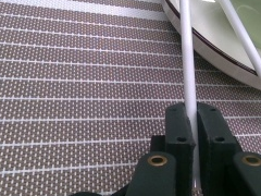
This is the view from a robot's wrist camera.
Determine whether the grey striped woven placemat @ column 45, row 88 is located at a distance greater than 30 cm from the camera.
no
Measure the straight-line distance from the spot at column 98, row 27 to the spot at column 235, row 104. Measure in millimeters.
106 mm
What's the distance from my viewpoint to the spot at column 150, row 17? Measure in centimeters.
18.5 cm
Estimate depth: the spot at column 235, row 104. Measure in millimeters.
147 mm
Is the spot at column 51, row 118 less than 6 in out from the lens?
yes
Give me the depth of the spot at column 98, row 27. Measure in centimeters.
16.9 cm
